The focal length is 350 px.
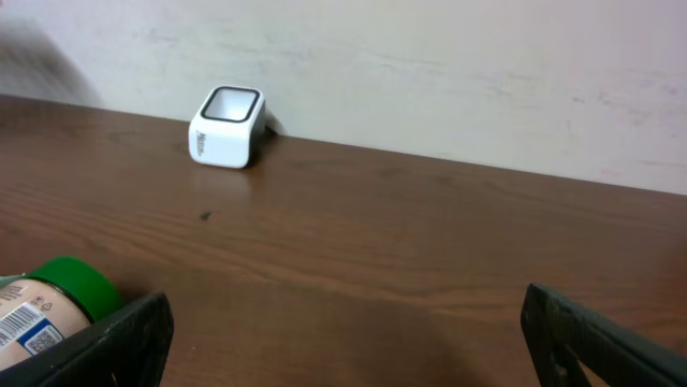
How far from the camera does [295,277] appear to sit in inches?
13.02

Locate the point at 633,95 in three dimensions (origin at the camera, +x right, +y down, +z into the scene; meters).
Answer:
(0.434, -0.143, 0.510)

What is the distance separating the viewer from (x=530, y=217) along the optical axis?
465 millimetres

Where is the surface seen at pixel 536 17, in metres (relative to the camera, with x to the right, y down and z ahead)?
(0.273, -0.243, 0.480)

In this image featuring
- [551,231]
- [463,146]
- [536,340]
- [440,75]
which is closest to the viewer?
[536,340]

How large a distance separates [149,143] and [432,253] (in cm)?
46.0

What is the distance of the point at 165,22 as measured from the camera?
0.563 m

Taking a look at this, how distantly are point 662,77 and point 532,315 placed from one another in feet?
1.996

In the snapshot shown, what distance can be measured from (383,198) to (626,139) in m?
0.408

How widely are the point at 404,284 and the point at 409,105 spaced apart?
0.329 metres

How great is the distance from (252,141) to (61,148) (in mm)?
283

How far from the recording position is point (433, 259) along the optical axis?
0.371m

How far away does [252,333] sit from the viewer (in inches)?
10.80

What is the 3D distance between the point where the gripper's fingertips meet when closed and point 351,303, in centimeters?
22.4

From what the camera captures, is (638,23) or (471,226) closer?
(471,226)

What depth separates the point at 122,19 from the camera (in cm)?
57.2

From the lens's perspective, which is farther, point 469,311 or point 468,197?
point 468,197

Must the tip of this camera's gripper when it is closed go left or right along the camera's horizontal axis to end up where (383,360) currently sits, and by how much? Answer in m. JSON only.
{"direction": "right", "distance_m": 0.033}

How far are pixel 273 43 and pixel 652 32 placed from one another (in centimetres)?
53.8

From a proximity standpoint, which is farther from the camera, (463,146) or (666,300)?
(463,146)

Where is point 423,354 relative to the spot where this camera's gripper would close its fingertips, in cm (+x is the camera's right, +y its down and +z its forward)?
(6.5, 9.2, 17.7)

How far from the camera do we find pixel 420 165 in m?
0.573

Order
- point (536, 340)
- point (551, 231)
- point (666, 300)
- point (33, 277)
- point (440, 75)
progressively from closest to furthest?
1. point (536, 340)
2. point (33, 277)
3. point (666, 300)
4. point (551, 231)
5. point (440, 75)

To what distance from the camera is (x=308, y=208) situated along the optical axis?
0.435 m

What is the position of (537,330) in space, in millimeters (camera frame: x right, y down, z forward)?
(50, 35, 88)

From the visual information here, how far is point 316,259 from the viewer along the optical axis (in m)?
0.354

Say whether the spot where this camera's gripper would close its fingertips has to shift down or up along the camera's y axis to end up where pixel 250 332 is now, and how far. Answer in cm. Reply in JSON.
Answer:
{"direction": "down", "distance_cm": 7.6}
